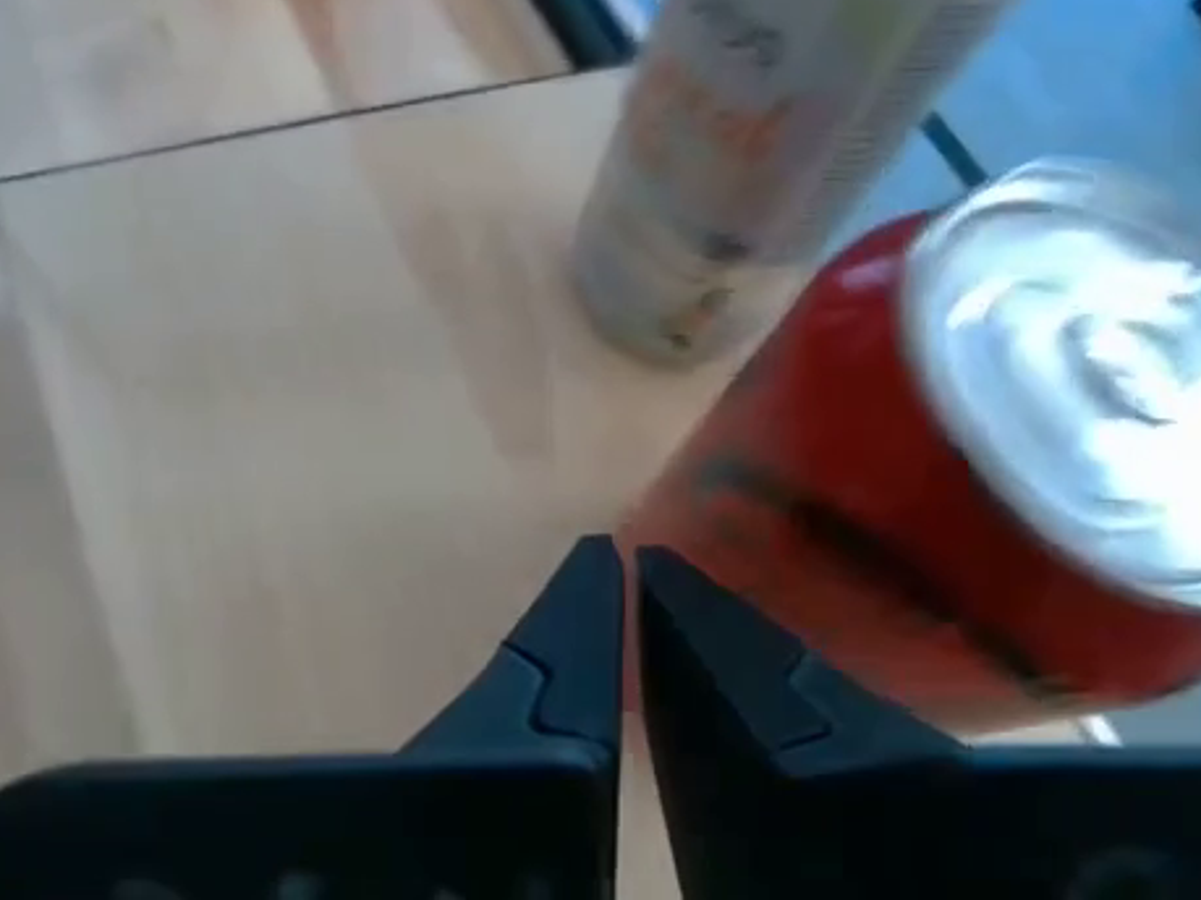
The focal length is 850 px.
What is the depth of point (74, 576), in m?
0.215
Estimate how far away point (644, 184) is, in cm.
17.8
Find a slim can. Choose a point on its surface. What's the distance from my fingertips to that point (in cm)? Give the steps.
Where the fingertips would meet: at (646, 577), depth ≈ 10.9 cm
Slim can: at (801, 53), depth ≈ 13.4 cm
Forward = object depth - fingertip depth = 13.4 - 10.9 = 2.5 cm
Right of the fingertips ≈ 2.7 cm
Down from the fingertips ≈ -7.9 cm
Distance = sqrt(forward^2 + right^2 + down^2) = sqrt(2.5^2 + 2.7^2 + (-7.9)^2) = 8.7 cm
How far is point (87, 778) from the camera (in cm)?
3.4
